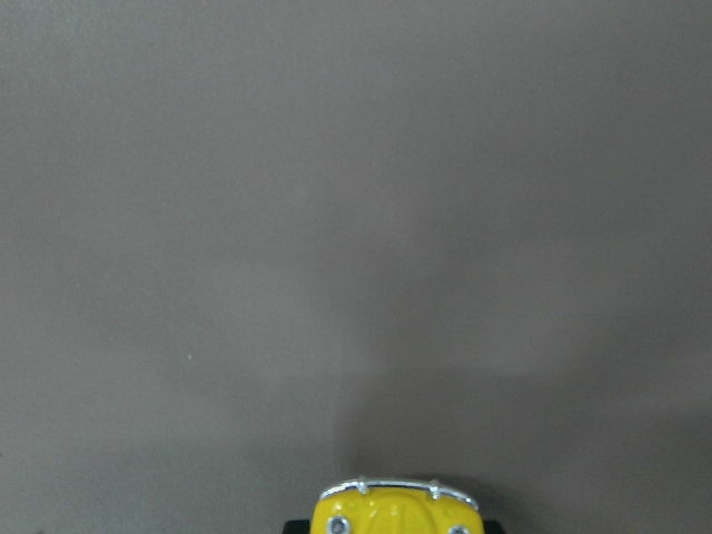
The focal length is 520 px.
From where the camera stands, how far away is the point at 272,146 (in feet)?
0.503

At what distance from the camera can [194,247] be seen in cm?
15.8

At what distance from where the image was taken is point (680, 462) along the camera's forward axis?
0.162 m

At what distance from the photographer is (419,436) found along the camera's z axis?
0.538 feet

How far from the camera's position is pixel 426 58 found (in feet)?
0.487

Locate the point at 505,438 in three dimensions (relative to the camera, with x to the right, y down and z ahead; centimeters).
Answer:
(4.7, 5.4, 16.3)

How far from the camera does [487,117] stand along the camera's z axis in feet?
0.493

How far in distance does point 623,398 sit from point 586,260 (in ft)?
0.149

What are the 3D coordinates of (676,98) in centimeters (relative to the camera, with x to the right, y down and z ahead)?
(9.2, -4.9, 14.8)

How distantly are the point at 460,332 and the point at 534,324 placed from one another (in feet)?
0.075

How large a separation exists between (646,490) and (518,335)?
0.066 m

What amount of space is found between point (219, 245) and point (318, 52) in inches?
2.52

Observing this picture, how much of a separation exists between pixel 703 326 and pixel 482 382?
0.069 metres

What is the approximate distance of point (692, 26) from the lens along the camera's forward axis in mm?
145

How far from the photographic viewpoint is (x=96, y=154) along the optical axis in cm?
15.5

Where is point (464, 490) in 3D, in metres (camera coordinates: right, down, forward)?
(0.035, 0.071, 0.166)

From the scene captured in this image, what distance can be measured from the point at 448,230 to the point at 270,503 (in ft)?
0.345

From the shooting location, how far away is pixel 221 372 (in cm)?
16.3
